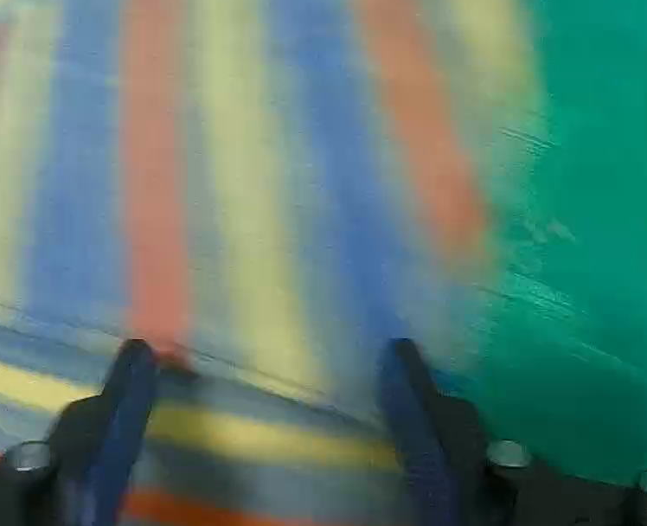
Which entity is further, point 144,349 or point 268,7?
point 268,7

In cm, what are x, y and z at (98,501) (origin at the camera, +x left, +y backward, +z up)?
(3.4, -7.3, -3.9)

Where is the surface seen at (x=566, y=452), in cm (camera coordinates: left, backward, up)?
(-5.8, -11.2, -4.6)

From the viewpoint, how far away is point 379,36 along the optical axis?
142 mm

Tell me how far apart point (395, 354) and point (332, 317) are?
0.74 inches

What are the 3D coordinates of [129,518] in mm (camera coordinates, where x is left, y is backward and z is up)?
(47, -117, -66)

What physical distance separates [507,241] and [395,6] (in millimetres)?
75

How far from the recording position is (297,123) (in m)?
0.139

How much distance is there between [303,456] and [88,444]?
51 mm

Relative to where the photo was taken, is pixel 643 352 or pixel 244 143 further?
pixel 244 143

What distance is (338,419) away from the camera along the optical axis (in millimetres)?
117

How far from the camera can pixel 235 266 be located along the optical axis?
130 millimetres

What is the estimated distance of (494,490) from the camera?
0.076 metres

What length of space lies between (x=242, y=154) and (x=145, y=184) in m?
0.028

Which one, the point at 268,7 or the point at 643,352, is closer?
the point at 643,352

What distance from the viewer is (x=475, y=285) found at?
12.3 centimetres

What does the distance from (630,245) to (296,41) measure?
4.30 inches

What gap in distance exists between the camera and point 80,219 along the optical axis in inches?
5.43

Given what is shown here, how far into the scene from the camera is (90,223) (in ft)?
0.450

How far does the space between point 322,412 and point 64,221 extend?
0.289 feet

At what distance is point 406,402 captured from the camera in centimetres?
10.2
